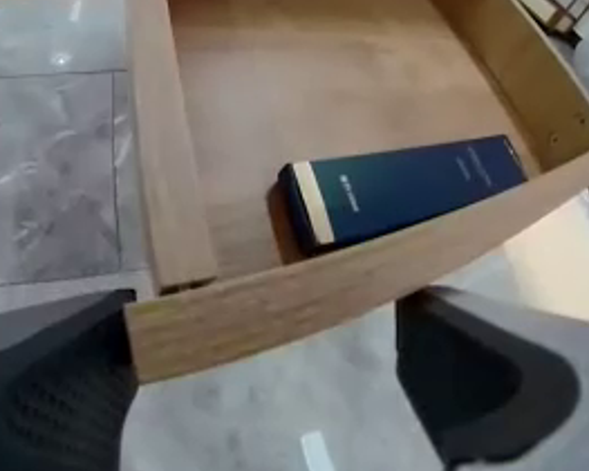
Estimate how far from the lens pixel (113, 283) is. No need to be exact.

41cm.

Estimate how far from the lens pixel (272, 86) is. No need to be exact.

19cm.

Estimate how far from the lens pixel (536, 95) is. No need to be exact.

26cm.

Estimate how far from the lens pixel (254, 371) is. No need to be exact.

43cm.

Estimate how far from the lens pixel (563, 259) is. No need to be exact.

67cm.

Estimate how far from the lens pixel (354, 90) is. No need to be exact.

22cm.

